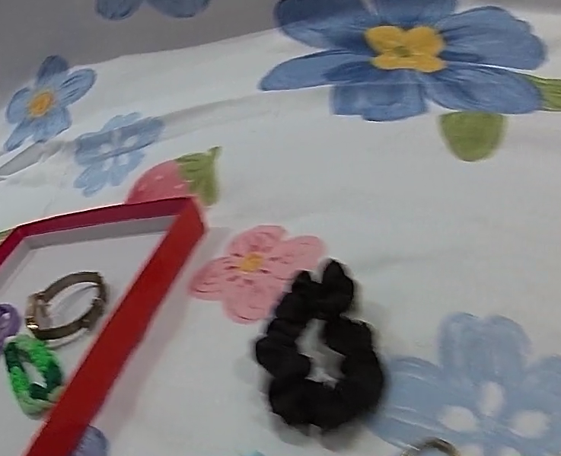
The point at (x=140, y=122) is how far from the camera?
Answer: 46.6 cm
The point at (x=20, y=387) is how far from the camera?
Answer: 24.1 cm
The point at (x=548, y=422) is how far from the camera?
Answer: 16.3 cm
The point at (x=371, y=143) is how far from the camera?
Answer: 34.1 cm
